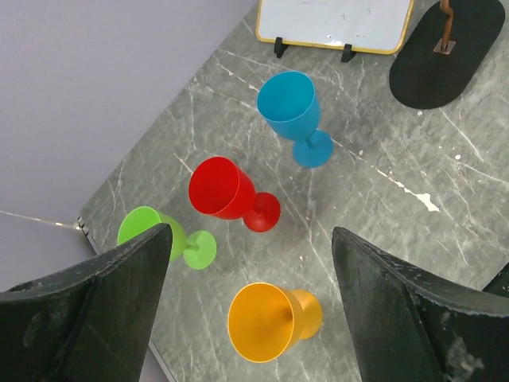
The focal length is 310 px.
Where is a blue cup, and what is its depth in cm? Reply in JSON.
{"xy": [287, 103], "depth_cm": 48.8}
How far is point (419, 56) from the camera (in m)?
0.522
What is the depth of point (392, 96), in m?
0.537
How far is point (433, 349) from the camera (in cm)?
6.8
